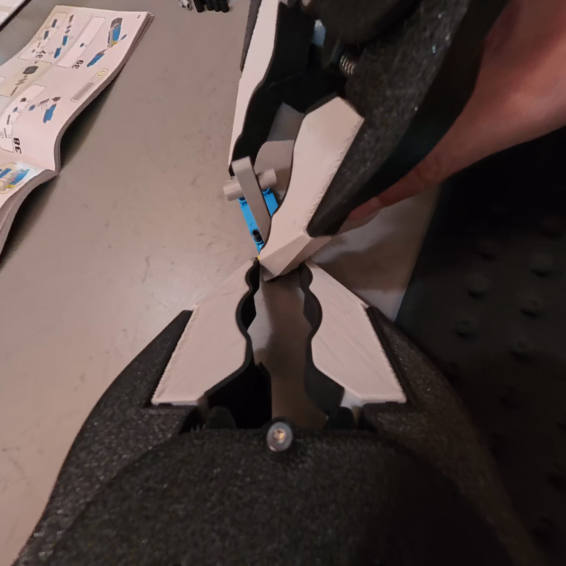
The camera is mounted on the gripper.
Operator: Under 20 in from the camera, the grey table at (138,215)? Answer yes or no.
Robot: yes
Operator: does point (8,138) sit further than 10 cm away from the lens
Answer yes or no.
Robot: yes
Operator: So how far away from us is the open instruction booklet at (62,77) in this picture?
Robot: 22.3 cm
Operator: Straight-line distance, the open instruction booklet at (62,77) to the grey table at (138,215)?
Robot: 17.5 cm
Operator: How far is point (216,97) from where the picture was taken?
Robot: 20.0 cm
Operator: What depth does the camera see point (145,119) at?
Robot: 20.6 cm
